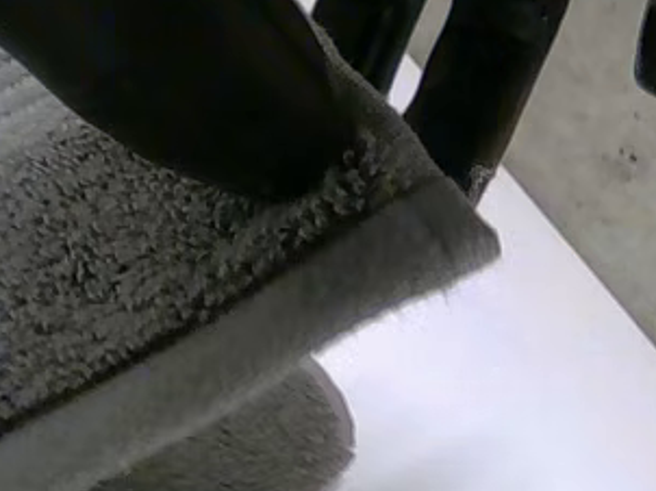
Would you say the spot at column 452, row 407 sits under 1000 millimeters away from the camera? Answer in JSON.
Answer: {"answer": true}
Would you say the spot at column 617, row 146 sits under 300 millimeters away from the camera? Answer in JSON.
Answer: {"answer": false}
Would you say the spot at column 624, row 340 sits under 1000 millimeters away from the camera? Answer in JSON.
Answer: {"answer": true}
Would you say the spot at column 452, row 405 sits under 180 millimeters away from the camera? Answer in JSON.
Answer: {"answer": false}
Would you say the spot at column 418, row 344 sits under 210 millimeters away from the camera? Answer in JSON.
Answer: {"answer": false}
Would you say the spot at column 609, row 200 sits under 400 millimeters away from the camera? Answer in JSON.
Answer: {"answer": false}
